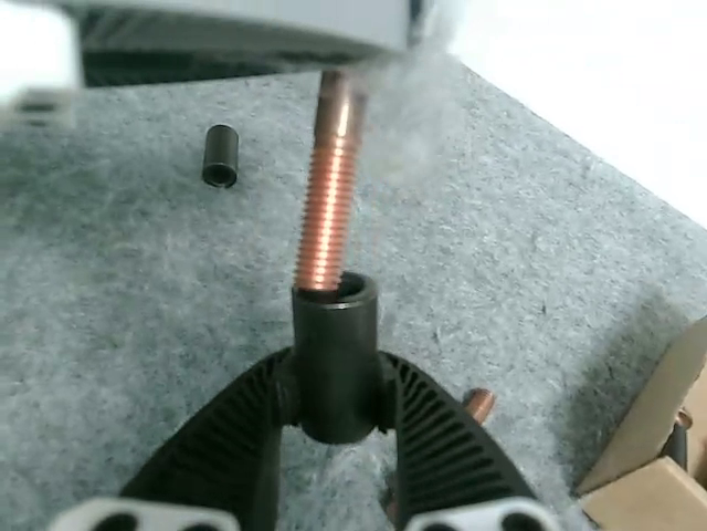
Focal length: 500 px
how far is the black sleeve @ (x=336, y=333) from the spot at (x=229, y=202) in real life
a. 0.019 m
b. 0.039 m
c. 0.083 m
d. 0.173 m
d
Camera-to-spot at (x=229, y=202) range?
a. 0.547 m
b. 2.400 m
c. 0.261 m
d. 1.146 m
c
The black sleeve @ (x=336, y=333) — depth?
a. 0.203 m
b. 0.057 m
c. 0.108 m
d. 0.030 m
c
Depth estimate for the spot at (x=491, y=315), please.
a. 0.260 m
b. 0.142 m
a
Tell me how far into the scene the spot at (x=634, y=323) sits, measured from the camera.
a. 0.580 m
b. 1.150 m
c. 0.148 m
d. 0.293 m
d
